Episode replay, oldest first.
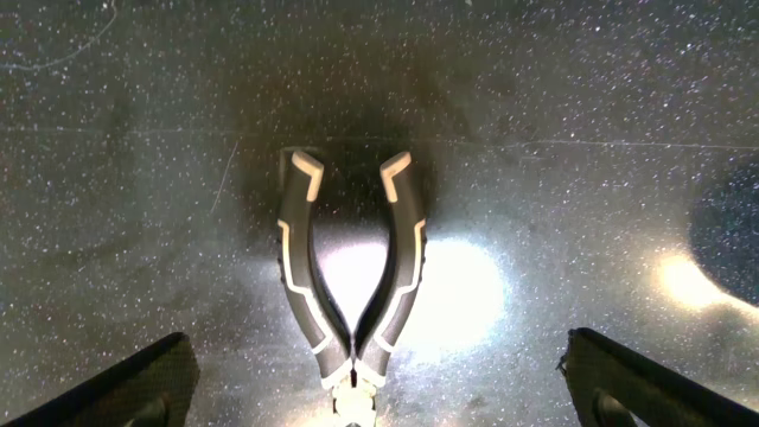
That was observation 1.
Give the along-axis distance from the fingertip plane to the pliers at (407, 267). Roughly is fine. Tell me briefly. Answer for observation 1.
5 cm.
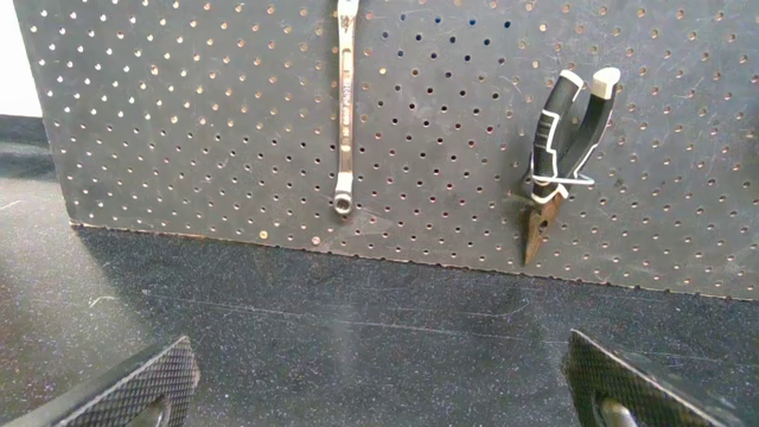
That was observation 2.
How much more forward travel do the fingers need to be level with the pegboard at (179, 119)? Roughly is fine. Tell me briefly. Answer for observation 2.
I'd say 26 cm.
